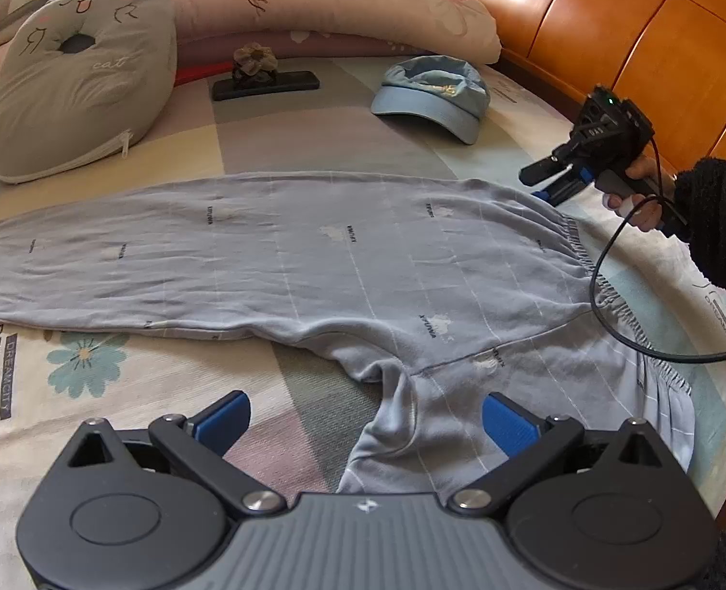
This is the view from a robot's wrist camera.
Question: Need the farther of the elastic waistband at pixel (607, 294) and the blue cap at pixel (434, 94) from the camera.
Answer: blue cap

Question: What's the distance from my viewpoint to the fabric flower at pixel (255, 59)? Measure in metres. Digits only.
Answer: 0.427

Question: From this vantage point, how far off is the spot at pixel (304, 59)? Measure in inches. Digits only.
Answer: 22.6

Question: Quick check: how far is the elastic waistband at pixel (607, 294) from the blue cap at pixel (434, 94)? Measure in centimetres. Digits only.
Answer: 34.7

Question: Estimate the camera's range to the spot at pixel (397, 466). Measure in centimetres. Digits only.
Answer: 18.1

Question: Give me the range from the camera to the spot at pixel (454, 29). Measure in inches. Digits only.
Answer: 23.8

